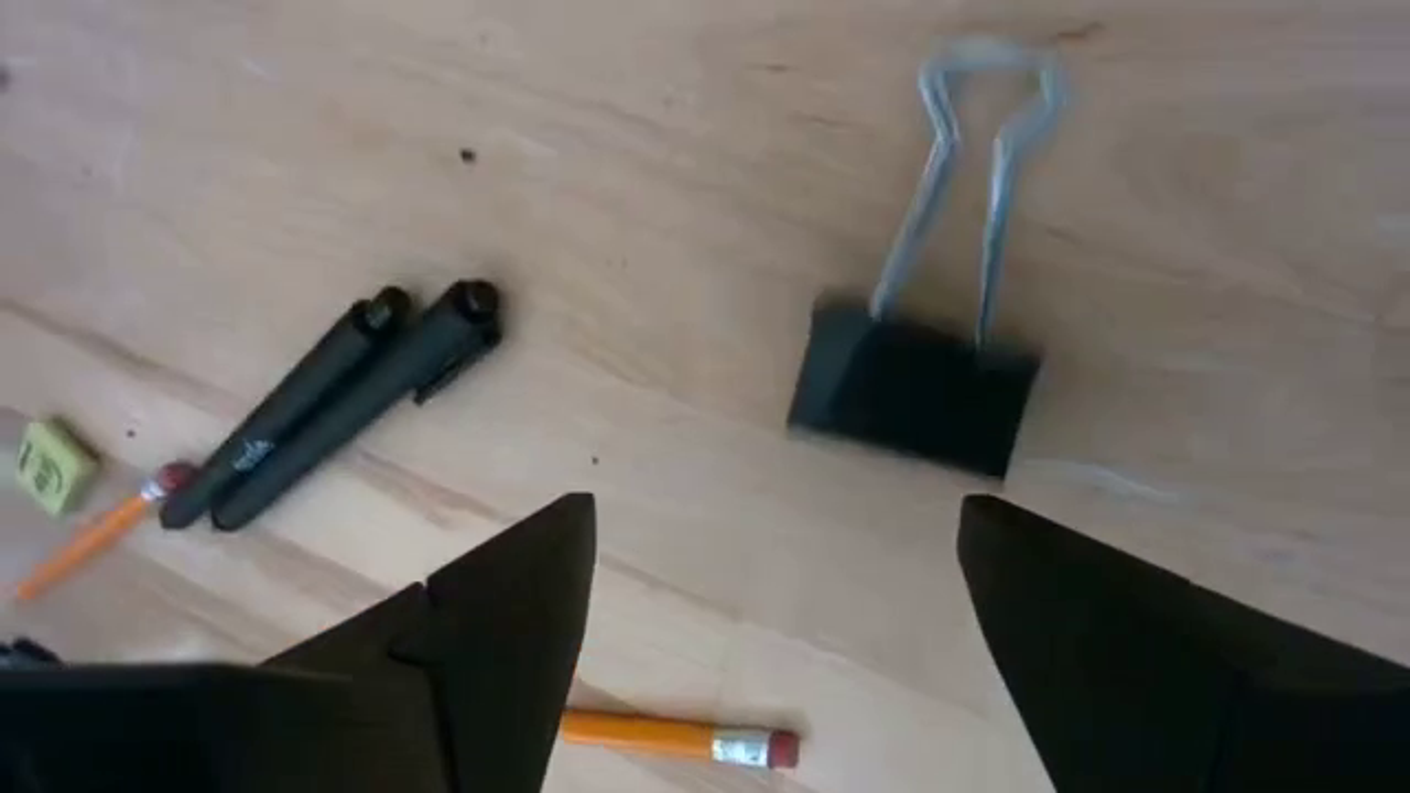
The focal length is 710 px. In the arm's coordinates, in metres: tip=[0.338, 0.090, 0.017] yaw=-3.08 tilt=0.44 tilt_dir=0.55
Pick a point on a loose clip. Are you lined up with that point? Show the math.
Loose clip: pixel (915, 388)
Going straight down, the gripper lands at: (819, 437)
Gap right in the picture ≈ 0.015 m
Gap up in the picture ≈ 0.017 m
Picture right, in the arm's axes = (cos(yaw), sin(yaw)) = (cos(-3.08), sin(-3.08)) = (-0.998, -0.062)
Picture up, in the arm's axes = (-sin(yaw), cos(yaw)) = (0.062, -0.998)
Move = gap right · picture right + gap up · picture up = 0.015 · (-0.998, -0.062) + 0.017 · (0.062, -0.998) = (-0.014, -0.018) m
Target = tip + move = (0.338, 0.090) + (-0.014, -0.018) = (0.324, 0.072) m
Length of the move = √((-0.014)² + (-0.018)²) = 0.023 m
Lined up (within 0.02 m)? 0.023 ≥ 0.02, so no
